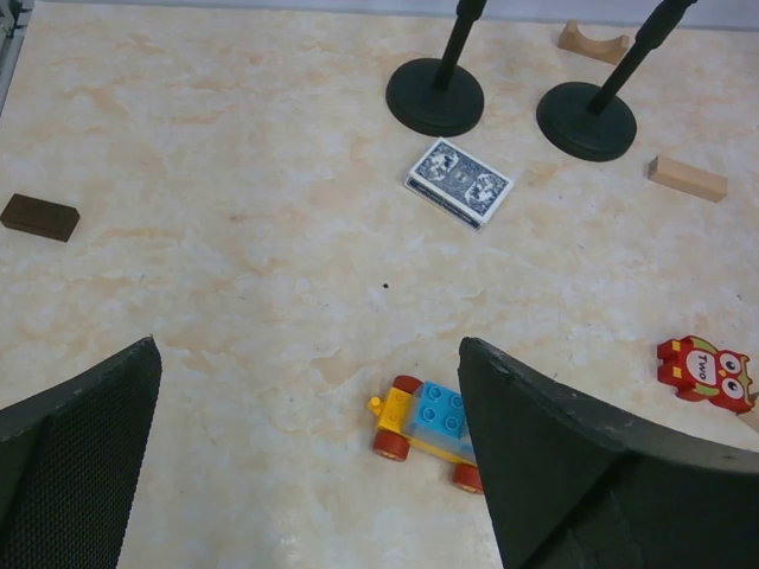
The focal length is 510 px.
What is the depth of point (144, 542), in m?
0.36
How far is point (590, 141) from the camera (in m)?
0.55
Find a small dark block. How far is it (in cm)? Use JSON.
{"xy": [39, 216], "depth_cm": 45.2}
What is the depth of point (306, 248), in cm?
47.5
